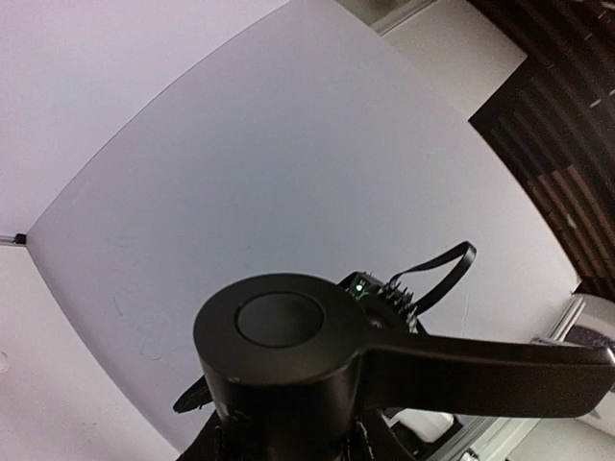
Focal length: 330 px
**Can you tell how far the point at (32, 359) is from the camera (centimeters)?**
39.5 centimeters.

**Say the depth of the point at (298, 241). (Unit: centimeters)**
63.3 centimeters.

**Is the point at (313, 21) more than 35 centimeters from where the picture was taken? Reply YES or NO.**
YES.

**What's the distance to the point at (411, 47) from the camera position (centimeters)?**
133.9 centimeters.

